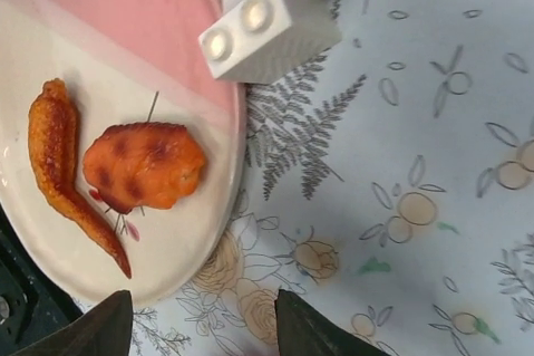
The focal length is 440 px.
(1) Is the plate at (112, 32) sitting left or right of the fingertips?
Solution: Left
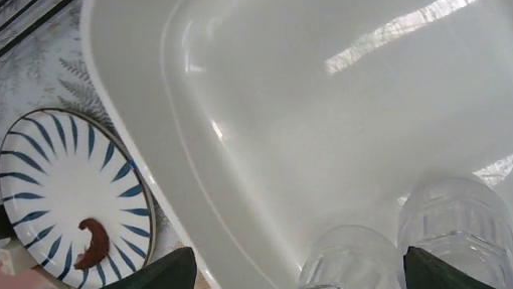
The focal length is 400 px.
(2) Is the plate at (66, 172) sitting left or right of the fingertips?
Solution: Left
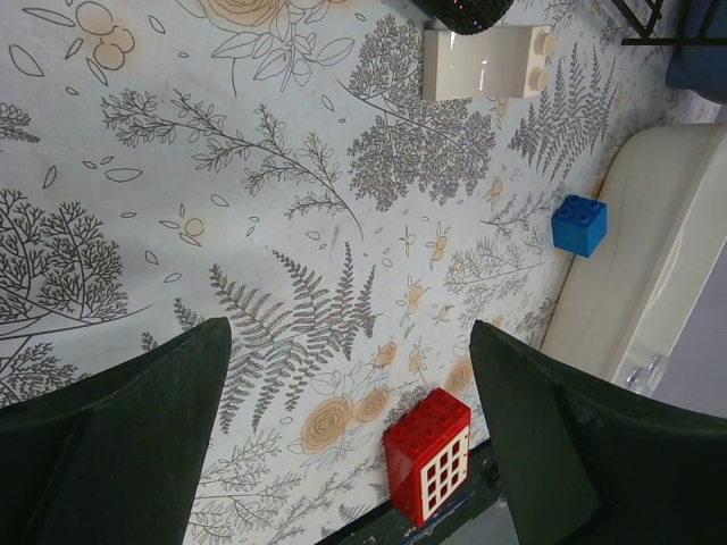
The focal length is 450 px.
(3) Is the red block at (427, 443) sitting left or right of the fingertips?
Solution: Right
